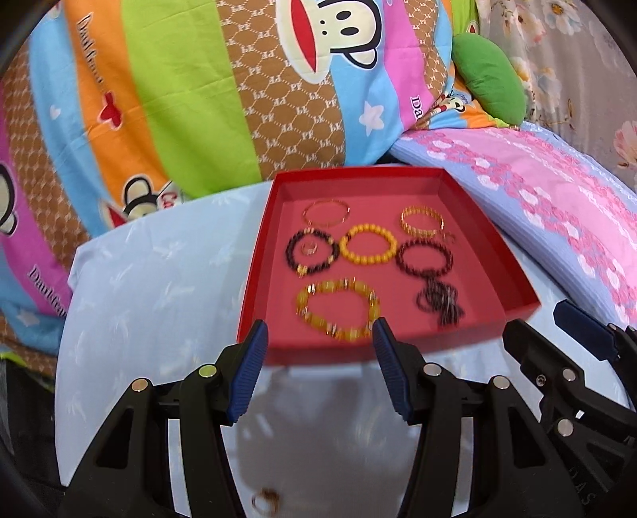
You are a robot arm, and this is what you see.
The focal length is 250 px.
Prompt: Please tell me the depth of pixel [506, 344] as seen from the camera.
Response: 9.1 centimeters

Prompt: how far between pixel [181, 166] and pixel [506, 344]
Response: 41.0 centimeters

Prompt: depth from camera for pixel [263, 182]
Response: 35.3 centimeters

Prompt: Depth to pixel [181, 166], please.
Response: 30.6 centimeters

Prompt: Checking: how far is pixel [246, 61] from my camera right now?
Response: 24.5 centimeters

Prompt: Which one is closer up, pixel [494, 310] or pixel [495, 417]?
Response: pixel [495, 417]

